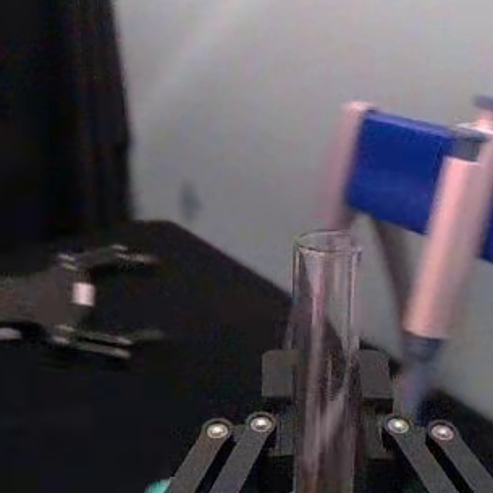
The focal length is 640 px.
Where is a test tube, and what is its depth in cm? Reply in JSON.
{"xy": [333, 401], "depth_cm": 14.1}
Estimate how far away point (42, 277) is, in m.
0.471
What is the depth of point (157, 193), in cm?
101.8
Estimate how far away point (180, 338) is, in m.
0.663
